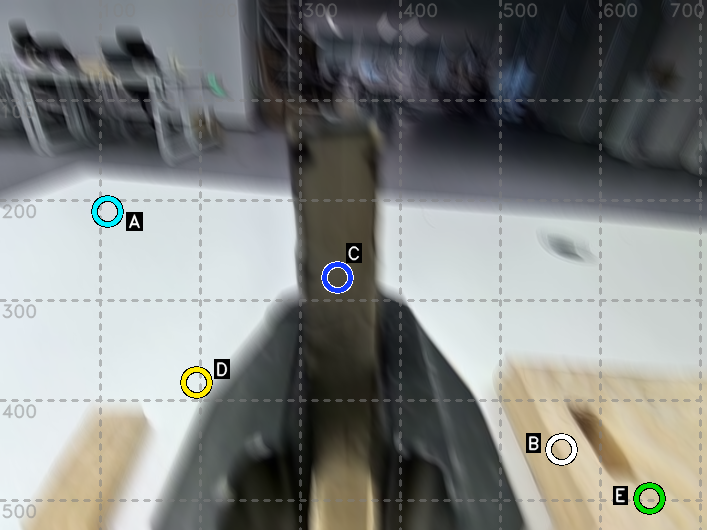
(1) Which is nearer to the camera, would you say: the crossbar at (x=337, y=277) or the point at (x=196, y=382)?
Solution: That would be the crossbar at (x=337, y=277).
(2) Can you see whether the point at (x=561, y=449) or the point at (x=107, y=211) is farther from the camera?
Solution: The point at (x=107, y=211) is further.
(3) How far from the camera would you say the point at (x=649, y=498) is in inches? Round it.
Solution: About 5 inches.
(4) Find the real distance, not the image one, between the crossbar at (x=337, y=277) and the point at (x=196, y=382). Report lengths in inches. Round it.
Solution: Close to 7 inches.
